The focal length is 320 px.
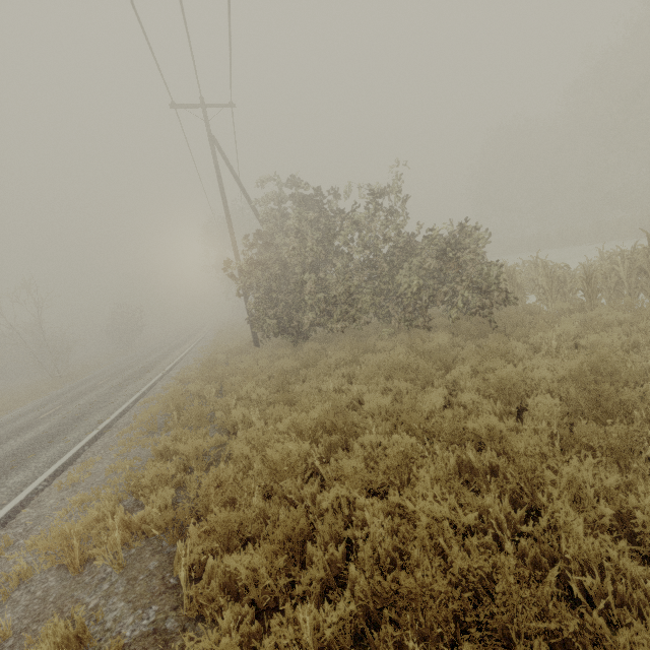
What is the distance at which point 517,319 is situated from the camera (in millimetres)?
8688

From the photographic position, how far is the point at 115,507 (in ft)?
16.1

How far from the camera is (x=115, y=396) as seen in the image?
514 inches

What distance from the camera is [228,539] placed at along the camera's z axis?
370 cm

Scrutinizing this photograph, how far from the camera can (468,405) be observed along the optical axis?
5.04 m

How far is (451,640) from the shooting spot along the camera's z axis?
8.04ft

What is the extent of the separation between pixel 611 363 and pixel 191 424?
26.7 ft

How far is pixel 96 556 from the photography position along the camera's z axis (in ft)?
13.6

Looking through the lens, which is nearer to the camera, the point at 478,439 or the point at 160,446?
the point at 478,439

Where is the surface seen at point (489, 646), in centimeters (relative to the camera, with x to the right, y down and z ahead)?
(112, 220, 222)

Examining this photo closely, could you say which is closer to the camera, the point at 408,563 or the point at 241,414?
the point at 408,563

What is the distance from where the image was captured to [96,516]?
4766mm

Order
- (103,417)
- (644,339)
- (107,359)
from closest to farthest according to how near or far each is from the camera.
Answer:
(644,339) → (103,417) → (107,359)

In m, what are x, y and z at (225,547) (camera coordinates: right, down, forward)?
(-1.13, 2.54, 3.71)

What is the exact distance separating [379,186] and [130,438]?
35.9 ft

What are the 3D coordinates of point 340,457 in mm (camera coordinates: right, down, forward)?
(240, 2025, 4965)

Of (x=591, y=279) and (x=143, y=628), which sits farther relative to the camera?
(x=591, y=279)

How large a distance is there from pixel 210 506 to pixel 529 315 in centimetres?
950

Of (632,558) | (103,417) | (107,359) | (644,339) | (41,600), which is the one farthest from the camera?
(107,359)

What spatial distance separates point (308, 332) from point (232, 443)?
8.91m

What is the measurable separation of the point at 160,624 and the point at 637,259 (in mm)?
12475

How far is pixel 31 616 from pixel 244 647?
2.67 meters

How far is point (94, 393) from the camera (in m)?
14.7
